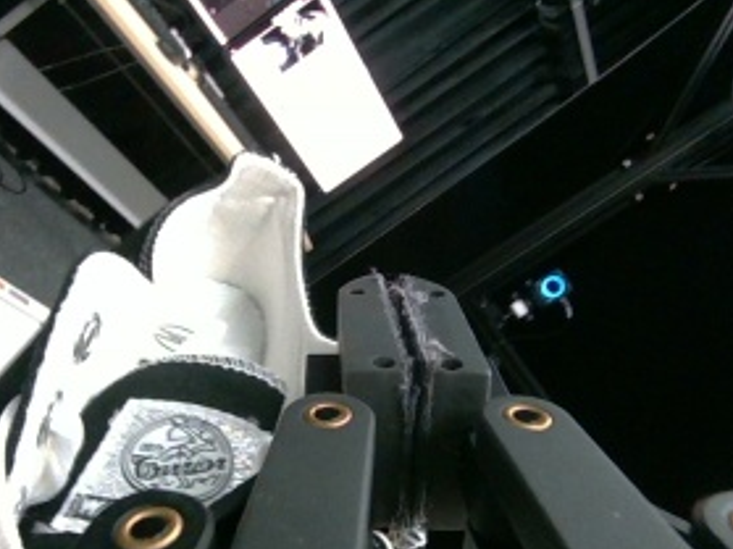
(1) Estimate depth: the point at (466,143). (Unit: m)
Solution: 2.294 m
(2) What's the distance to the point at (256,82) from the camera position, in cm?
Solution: 175.9 cm
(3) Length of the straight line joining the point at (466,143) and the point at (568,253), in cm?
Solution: 89.9 cm
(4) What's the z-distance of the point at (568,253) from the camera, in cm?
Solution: 153.7 cm
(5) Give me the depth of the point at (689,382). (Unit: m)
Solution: 1.233 m
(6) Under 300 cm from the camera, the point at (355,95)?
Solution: yes
